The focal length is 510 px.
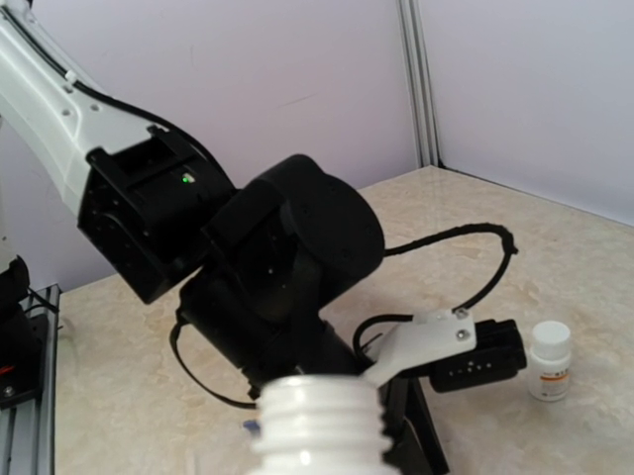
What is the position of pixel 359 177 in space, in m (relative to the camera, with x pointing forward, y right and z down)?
(0.972, 0.091, -0.116)

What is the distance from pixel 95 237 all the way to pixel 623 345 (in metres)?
0.431

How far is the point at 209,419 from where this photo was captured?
1.406 feet

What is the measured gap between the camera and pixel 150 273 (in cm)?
26.3

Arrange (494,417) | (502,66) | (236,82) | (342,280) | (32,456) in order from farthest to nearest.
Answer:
1. (236,82)
2. (502,66)
3. (32,456)
4. (494,417)
5. (342,280)

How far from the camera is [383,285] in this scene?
0.587 m

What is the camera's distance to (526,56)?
0.699 metres

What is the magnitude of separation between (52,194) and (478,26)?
0.734 m

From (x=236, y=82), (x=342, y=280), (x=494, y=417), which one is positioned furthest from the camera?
(x=236, y=82)

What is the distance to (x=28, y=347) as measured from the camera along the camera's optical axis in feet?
1.835

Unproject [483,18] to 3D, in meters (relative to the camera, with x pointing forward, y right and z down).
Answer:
(0.749, 0.276, -0.352)

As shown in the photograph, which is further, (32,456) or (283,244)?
(32,456)

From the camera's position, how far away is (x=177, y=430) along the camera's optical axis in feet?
1.378

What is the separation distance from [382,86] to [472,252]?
44.8 centimetres

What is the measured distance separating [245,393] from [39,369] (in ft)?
0.868

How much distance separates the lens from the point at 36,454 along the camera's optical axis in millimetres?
419

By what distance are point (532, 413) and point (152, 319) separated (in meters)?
0.452

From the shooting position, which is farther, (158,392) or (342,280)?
(158,392)

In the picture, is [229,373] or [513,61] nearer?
[229,373]

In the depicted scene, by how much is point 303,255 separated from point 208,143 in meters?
0.653

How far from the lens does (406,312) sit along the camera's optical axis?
525 millimetres

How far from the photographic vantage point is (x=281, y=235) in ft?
0.744

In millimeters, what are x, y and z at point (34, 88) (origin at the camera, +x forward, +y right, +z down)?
(278, -169, -91)
